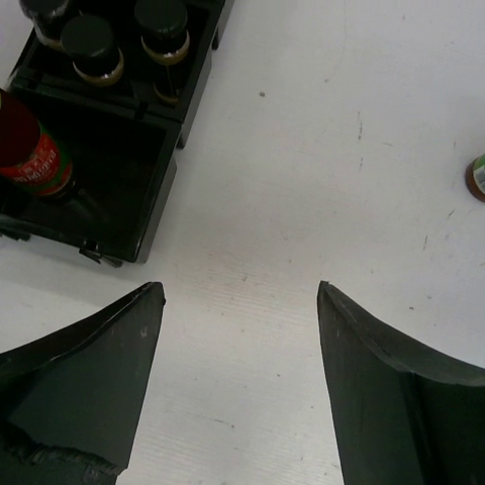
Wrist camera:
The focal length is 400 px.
finger-to-tray at <110, 217> gap: 26.5 cm
left or right from the jaws to the short black-capped jar at <50, 15>: Left
the short black-capped jar at <50, 15> approach depth from the jaw tips: 24.4 cm
